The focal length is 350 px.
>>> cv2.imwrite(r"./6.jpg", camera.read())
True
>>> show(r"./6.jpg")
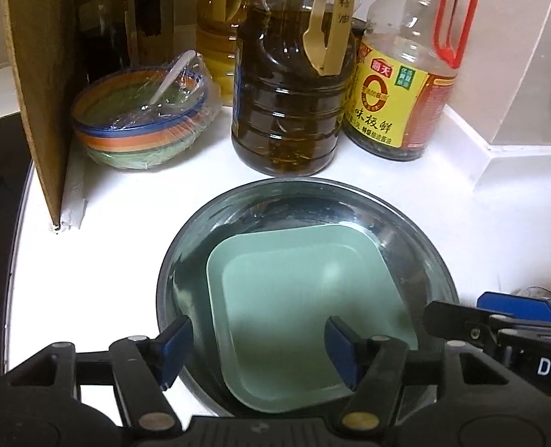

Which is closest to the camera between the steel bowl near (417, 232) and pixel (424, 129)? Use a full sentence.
Checking the steel bowl near (417, 232) against pixel (424, 129), the one with less depth is the steel bowl near (417, 232).
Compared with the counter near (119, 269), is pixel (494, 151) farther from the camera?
Yes.
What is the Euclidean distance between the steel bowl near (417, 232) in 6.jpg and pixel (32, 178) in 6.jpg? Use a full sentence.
The straight-line distance between the steel bowl near (417, 232) in 6.jpg and pixel (32, 178) in 6.jpg is 38.4 centimeters.
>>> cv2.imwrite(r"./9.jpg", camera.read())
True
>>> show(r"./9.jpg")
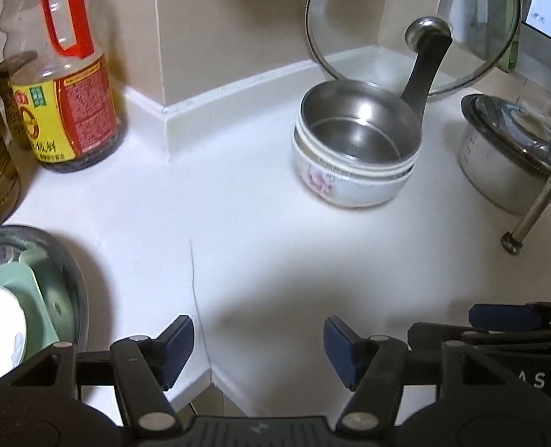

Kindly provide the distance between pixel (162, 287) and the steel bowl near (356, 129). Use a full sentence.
The real-world distance between pixel (162, 287) and the steel bowl near (356, 129) is approximately 25.0 centimeters.
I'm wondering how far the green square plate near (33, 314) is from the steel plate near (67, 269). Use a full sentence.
Measured point to point, the steel plate near (67, 269) and the green square plate near (33, 314) are 5.2 centimeters apart.
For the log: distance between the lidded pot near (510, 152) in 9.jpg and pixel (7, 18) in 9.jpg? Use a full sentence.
The real-world distance between the lidded pot near (510, 152) in 9.jpg and pixel (7, 18) in 9.jpg is approximately 54.3 centimeters.
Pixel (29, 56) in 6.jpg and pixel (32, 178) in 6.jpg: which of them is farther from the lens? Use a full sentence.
Of the pair pixel (29, 56) in 6.jpg and pixel (32, 178) in 6.jpg, the one farther out is pixel (32, 178) in 6.jpg.
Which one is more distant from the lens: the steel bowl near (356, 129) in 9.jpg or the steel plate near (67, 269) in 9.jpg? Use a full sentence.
Of the steel bowl near (356, 129) in 9.jpg and the steel plate near (67, 269) in 9.jpg, the more distant from the viewpoint is the steel bowl.
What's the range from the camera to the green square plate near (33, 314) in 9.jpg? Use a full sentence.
Along the camera's viewing axis, the green square plate near (33, 314) in 9.jpg is 21.7 centimeters out.
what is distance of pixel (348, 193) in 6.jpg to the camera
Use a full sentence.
Pixel (348, 193) in 6.jpg has a depth from the camera of 28.7 centimeters.
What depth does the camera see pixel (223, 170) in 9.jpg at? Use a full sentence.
The distance between the lens and pixel (223, 170) in 9.jpg is 36.6 centimeters.
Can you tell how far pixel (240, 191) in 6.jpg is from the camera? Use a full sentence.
From where the picture was taken, pixel (240, 191) in 6.jpg is about 27.2 centimeters away.
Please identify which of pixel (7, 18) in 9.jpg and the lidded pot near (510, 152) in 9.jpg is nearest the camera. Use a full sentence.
Between pixel (7, 18) in 9.jpg and the lidded pot near (510, 152) in 9.jpg, the lens is nearest to pixel (7, 18) in 9.jpg.
